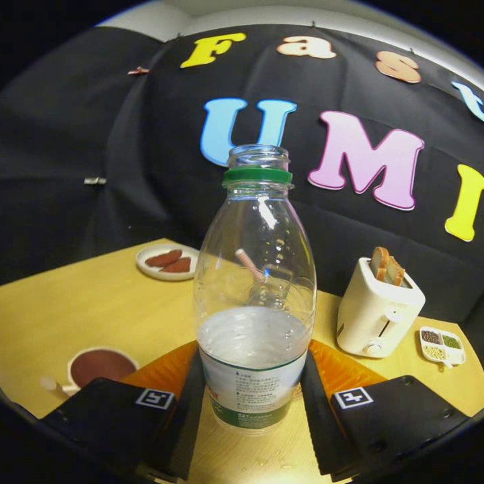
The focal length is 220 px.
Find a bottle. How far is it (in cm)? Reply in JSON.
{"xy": [253, 284], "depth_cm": 9.2}
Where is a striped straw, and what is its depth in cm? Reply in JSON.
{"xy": [238, 253], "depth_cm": 9.3}
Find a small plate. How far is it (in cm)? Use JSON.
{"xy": [158, 249], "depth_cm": 64.8}
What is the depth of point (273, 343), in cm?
9.2
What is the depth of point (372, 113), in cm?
47.5
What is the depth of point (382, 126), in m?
0.480
